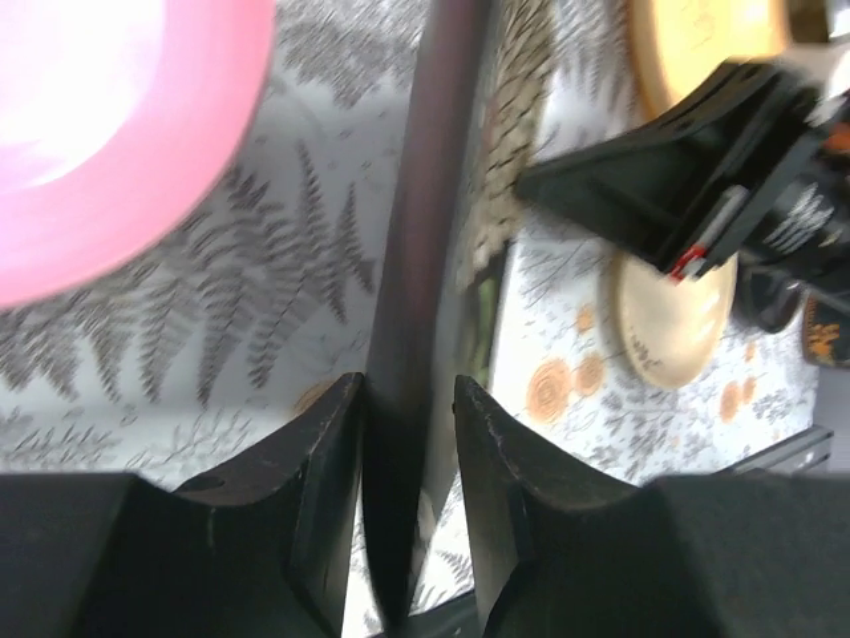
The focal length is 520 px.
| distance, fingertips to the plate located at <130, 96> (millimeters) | 134 |
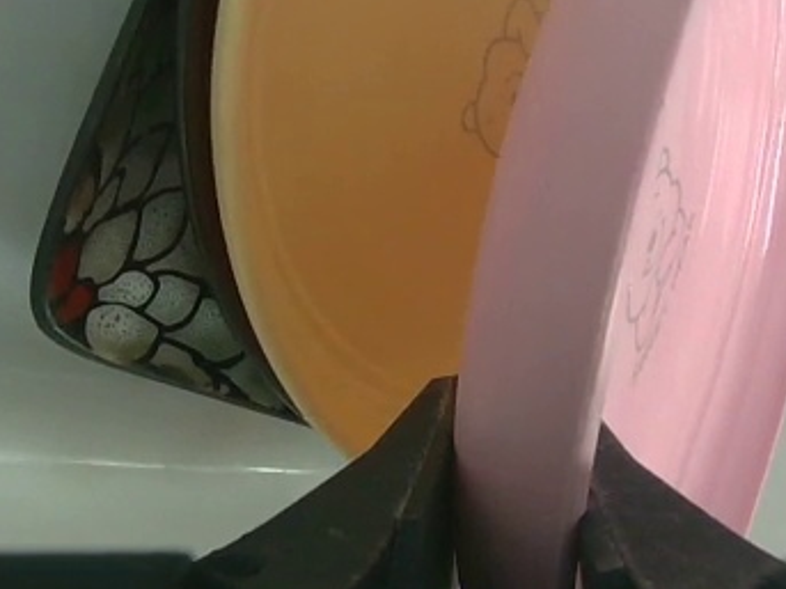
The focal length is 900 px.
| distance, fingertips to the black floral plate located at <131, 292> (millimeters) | 79 |
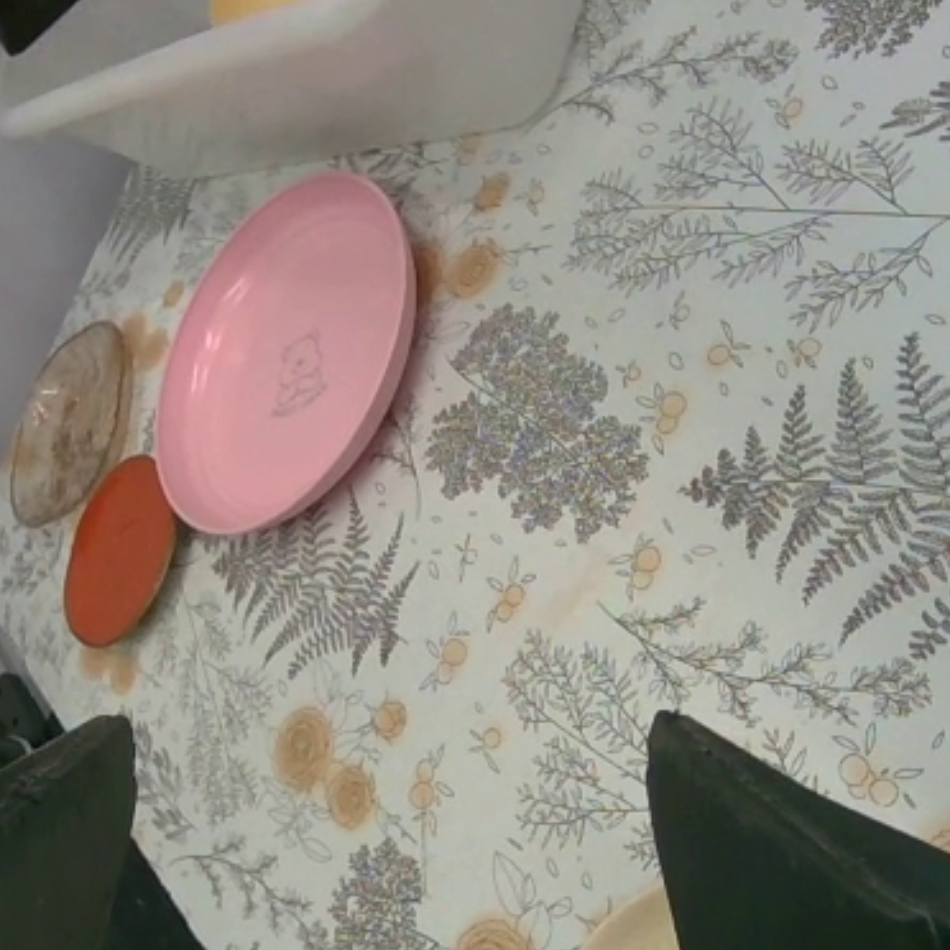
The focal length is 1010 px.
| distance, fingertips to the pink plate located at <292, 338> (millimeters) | 437 |
